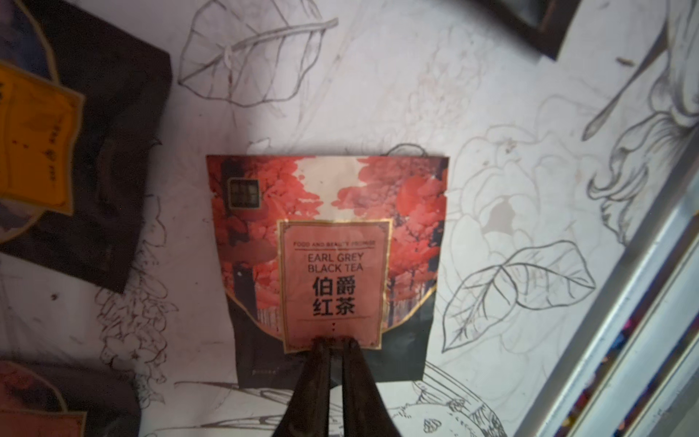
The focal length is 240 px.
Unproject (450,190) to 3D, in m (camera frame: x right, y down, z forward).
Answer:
(0.039, -0.008, 0.085)

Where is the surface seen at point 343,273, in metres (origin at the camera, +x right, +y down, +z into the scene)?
(0.002, 0.019, 0.082)

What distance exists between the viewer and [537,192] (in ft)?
0.287

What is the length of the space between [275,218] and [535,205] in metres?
0.092

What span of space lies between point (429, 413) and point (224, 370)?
0.297 ft

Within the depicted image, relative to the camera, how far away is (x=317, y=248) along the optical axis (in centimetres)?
7.9

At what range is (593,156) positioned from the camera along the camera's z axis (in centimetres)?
8.6

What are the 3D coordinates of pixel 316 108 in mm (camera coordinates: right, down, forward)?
(-7, -31, 76)

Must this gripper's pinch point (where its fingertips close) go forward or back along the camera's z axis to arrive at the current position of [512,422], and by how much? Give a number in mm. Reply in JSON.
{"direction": "forward", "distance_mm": 19}

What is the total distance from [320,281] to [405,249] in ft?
0.101

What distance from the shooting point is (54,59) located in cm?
6.7

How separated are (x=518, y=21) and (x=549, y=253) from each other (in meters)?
0.076

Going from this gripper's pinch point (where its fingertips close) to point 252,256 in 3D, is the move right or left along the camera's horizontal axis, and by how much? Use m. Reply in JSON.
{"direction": "left", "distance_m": 0.028}

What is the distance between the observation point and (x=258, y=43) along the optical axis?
71 millimetres

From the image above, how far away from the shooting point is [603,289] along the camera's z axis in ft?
0.327

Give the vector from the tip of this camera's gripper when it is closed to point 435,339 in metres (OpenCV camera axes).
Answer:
(0.040, -0.003, 0.005)

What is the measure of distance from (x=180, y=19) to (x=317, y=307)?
9.1cm

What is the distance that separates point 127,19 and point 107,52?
0.010 m

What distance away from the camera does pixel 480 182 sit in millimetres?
85

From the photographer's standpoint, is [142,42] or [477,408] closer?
[142,42]

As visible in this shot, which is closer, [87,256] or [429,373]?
[87,256]

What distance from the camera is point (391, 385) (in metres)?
0.104

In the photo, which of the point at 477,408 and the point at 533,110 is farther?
the point at 477,408

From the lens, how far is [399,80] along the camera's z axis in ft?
0.248

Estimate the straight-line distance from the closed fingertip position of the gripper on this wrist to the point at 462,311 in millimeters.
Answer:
52
